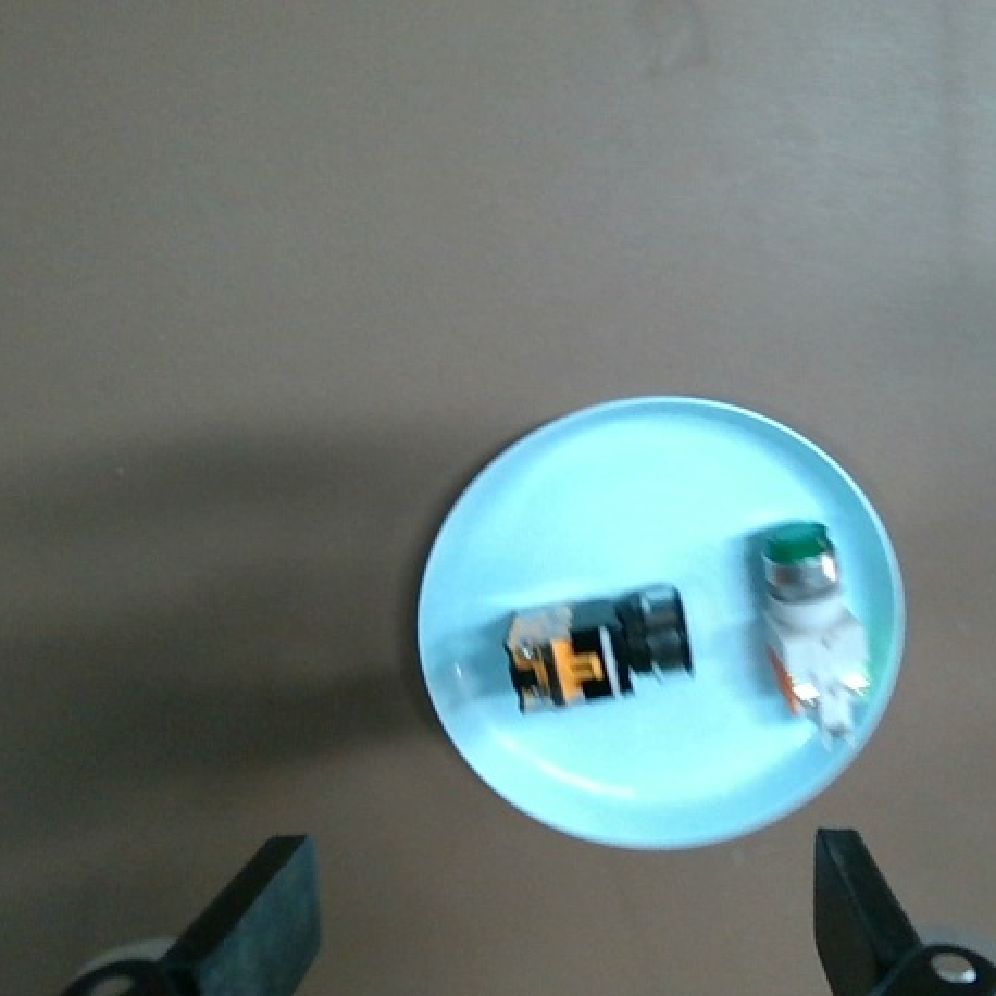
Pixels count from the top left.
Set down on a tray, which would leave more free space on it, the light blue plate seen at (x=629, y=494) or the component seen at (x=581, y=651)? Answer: The component.
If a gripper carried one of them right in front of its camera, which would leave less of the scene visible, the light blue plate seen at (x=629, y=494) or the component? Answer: The light blue plate.
